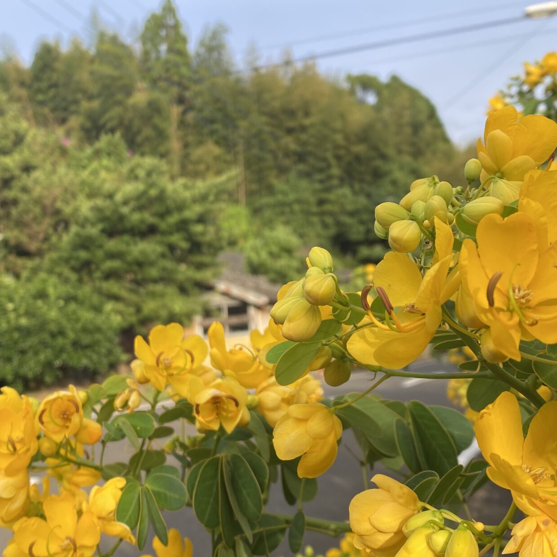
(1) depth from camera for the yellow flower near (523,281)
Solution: Roughly 232 mm.
